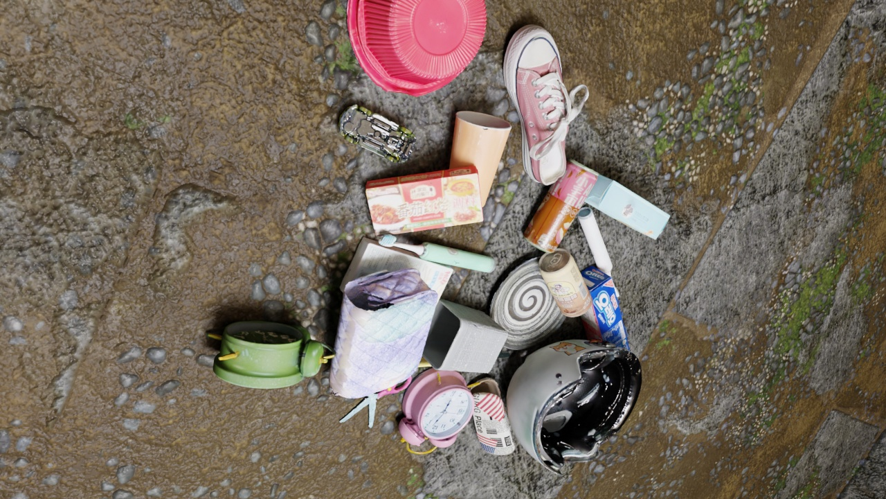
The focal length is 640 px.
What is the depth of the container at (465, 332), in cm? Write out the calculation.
Opposite edges: (429, 331), (500, 353)
Actual size across the line of sight ≈ 11.7 cm
Apparent size = √((500 − 429)² + (353 − 331)²) = 74 px
Distance = focal length × actual size ÷ apparent size = 640 × 11.7 ÷ 74 = 101.2 cm
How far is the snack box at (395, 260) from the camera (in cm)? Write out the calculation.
Opposite edges: (351, 263), (441, 295)
Actual size across the line of sight ≈ 14.2 cm
Apparent size = √((441 − 351)² + (295 − 263)²) = 96 px
Distance = focal length × actual size ÷ apparent size = 640 × 14.2 ÷ 96 = 94.7 cm
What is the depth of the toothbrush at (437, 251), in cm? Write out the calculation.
Opposite edges: (378, 241), (495, 266)
Actual size across the line of sight ≈ 17.7 cm
Apparent size = √((495 − 378)² + (266 − 241)²) = 120 px
Distance = focal length × actual size ÷ apparent size = 640 × 17.7 ÷ 120 = 94.4 cm
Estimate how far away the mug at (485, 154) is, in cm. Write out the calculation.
Opposite edges: (508, 122), (482, 206)
Actual size across the line of sight ≈ 12.4 cm
Apparent size = √((508 − 482)² + (206 − 122)²) = 88 px
Distance = focal length × actual size ÷ apparent size = 640 × 12.4 ÷ 88 = 90.2 cm
